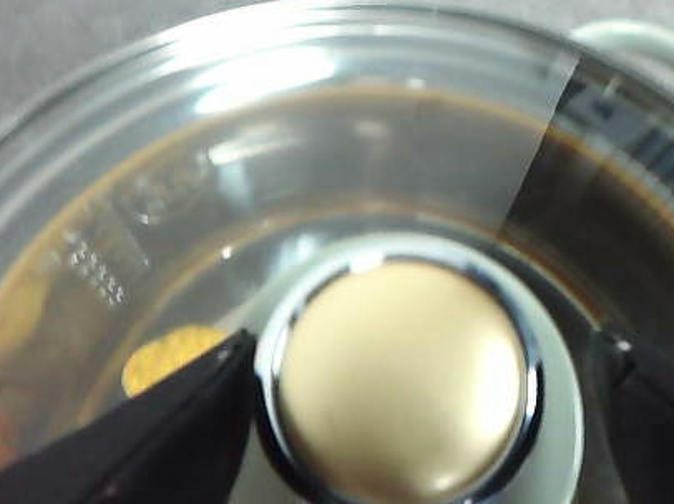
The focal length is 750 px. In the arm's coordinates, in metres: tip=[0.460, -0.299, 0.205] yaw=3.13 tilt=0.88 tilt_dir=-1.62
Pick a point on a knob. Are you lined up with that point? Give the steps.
Knob: pixel (400, 382)
Spot straight below the gripper: (425, 352)
Gap right in the picture ~ -0.005 m
Gap up in the picture ~ -0.008 m
Picture right, in the arm's axes = (cos(yaw), sin(yaw)) = (cos(3.13), sin(3.13)) = (-1.000, 0.012)
Picture up, in the arm's axes = (-sin(yaw), cos(yaw)) = (-0.012, -1.000)
Move = gap right * picture right + gap up * picture up = -0.005 * (-1.000, 0.012) + (-0.008) * (-0.012, -1.000) = (0.005, 0.008) m
New position = tip + move = (0.460, -0.299) + (0.005, 0.008) = (0.465, -0.291) m
Distance to move = sqrt(0.005**2 + 0.008**2) = 0.009 m
Lined up (within 0.02 m)? 0.009 < 0.02, so yes
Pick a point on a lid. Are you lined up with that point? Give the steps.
Lid: pixel (382, 118)
Spot straight below the gripper: (425, 352)
Gap right in the picture ~ -0.010 m
Gap up in the picture ~ 0.093 m
Picture right, in the arm's axes = (cos(yaw), sin(yaw)) = (cos(3.13), sin(3.13)) = (-1.000, 0.012)
Picture up, in the arm's axes = (-sin(yaw), cos(yaw)) = (-0.012, -1.000)
Move = gap right * picture right + gap up * picture up = -0.010 * (-1.000, 0.012) + 0.093 * (-0.012, -1.000) = (0.009, -0.093) m
New position = tip + move = (0.460, -0.299) + (0.009, -0.093) = (0.469, -0.392) m
Distance to move = sqrt(0.009**2 + (-0.093)**2) = 0.093 m
Lined up (within 0.02 m)? 0.093 >= 0.02, so no
